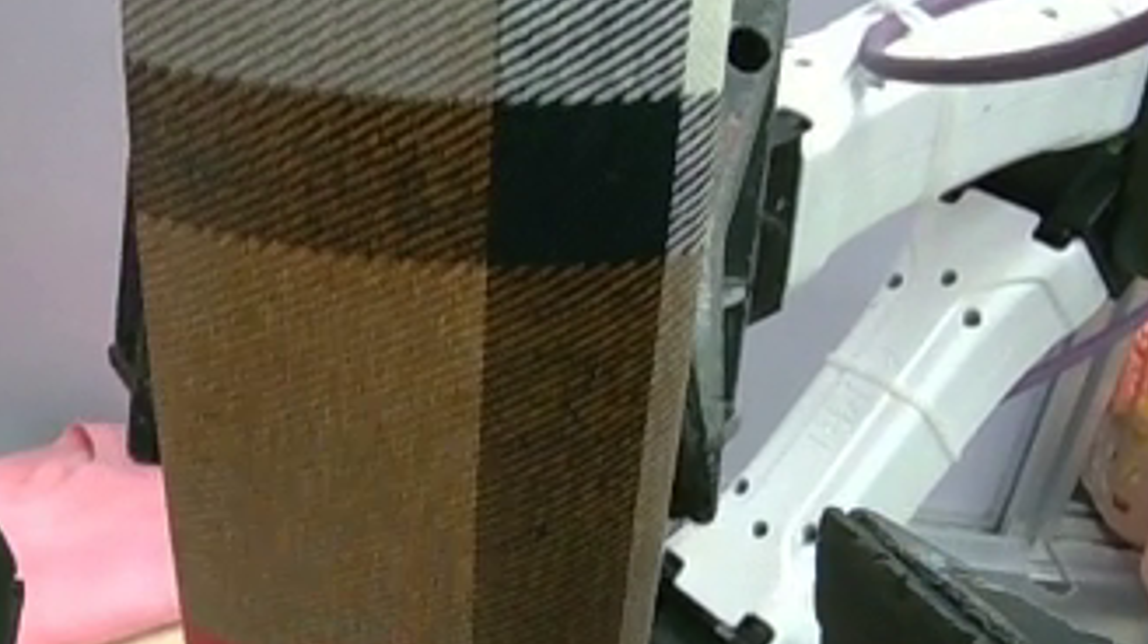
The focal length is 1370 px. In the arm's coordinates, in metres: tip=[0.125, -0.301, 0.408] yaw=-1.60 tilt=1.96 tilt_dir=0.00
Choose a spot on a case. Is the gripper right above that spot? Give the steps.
Case: at (442, 299)
Spot straight below the gripper: (415, 545)
Gap right in the image ≈ 0.001 m
Gap up in the image ≈ 0.001 m
Image right, in the arm's axes = (cos(yaw), sin(yaw)) = (cos(-1.60), sin(-1.60)) = (-0.029, -1.000)
Image up, in the arm's axes = (-sin(yaw), cos(yaw)) = (1.000, -0.029)
Move = gap right × image right + gap up × image up = 0.001 × (-0.029, -1.000) + 0.001 × (1.000, -0.029) = (0.001, -0.001) m
Goal = tip + move = (0.125, -0.301) + (0.001, -0.001) = (0.126, -0.302) m
Length of the move = √(0.001² + (-0.001)²) = 0.001 m
Lined up (within 0.02 m)? 0.001 < 0.02, so yes
